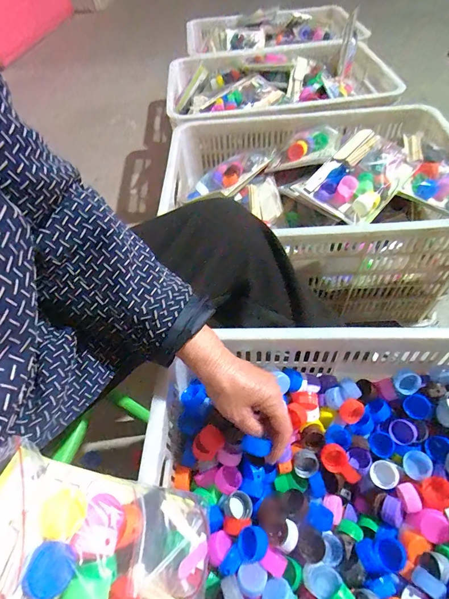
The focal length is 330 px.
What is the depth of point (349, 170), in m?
0.598
